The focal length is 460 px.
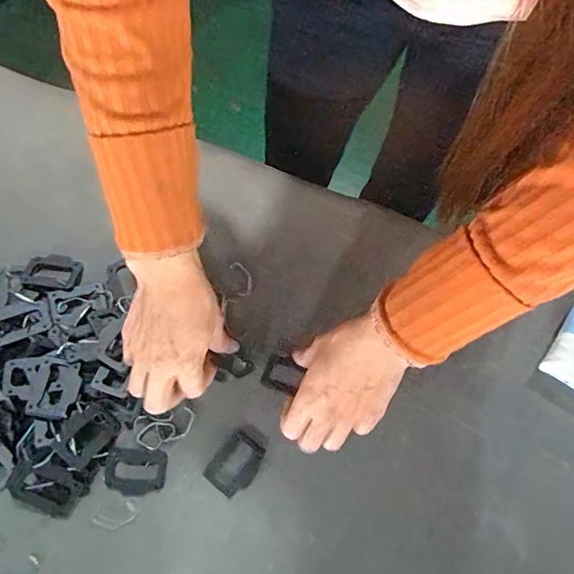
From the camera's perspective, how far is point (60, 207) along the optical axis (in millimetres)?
484

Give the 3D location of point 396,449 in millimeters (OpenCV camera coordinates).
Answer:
(97, 144, 409)

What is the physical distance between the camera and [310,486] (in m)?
0.407

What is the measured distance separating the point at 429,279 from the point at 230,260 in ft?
0.719

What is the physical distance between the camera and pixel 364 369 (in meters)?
0.332

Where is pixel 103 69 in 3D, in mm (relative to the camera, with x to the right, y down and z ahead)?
(-104, -124, 262)

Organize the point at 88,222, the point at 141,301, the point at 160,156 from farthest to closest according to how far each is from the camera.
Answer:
the point at 88,222 → the point at 141,301 → the point at 160,156

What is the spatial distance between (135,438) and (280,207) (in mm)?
259

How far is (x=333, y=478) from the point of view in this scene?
40.8 centimetres

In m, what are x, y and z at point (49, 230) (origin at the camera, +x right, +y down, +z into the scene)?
(-0.243, -0.058, 0.472)

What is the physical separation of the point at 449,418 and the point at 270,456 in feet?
0.536

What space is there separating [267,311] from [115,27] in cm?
26.5

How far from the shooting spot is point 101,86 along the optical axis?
26.6 cm

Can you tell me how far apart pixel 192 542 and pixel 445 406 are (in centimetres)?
25.1

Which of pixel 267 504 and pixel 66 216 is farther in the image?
pixel 66 216

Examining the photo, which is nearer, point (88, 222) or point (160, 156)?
point (160, 156)

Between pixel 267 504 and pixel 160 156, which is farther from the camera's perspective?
pixel 267 504

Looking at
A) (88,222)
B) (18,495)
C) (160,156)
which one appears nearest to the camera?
(160,156)

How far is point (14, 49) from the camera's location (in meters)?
1.392

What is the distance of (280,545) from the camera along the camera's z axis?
0.399 m

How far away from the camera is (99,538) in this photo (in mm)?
397

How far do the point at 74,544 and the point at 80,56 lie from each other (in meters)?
0.384

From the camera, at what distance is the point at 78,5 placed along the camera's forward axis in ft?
0.795
